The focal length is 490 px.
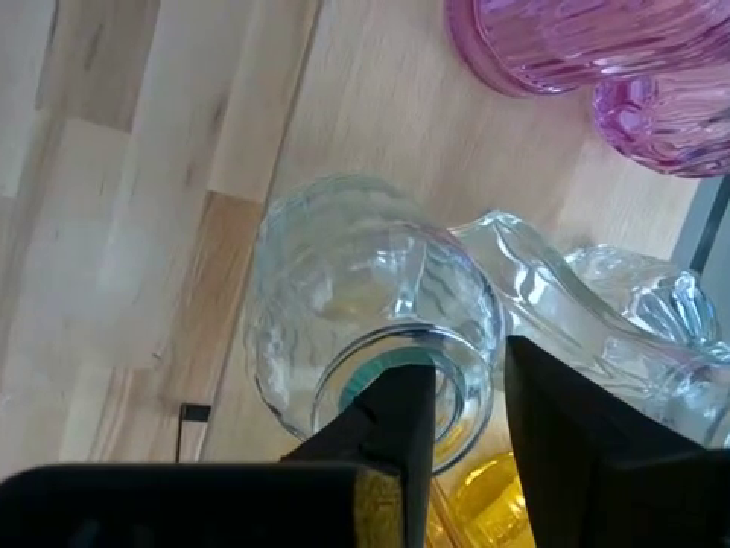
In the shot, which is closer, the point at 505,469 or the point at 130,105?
the point at 505,469

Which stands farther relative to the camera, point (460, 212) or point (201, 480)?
point (460, 212)

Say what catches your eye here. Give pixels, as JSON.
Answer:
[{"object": "upright clear vase", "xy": [367, 305]}]

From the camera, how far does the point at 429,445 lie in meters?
0.082

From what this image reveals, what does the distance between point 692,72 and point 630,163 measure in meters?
0.065

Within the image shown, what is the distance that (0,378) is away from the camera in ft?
0.979

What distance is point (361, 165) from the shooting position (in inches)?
7.02

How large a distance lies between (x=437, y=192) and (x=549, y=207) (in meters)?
0.054

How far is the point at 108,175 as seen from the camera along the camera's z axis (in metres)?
0.288

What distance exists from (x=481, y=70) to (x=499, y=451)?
16.7 centimetres

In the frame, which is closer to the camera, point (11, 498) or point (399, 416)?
point (11, 498)

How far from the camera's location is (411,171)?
0.184 m

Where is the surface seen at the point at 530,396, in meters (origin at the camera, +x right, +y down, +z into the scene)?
(0.028, 0.021, 0.080)

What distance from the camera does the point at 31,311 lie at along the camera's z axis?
0.294m

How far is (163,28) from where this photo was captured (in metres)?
0.278

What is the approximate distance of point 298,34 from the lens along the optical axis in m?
0.297

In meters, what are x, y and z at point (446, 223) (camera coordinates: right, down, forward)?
(0.032, -0.020, 0.193)

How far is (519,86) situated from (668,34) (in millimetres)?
69
